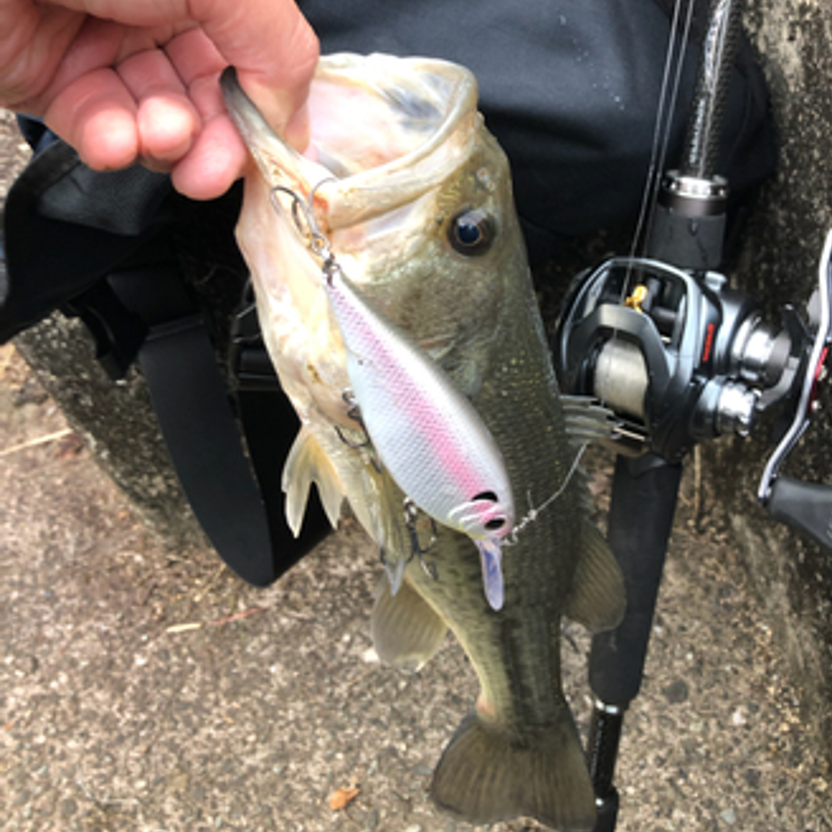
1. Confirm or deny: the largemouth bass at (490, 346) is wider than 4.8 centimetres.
Yes.
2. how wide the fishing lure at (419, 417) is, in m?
I'd put it at 0.021 metres.
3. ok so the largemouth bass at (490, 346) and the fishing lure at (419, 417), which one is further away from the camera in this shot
I'd go with the largemouth bass.
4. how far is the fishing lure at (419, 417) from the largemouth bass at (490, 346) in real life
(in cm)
7.7 centimetres
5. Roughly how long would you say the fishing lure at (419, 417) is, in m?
Best guess, 0.095 metres.
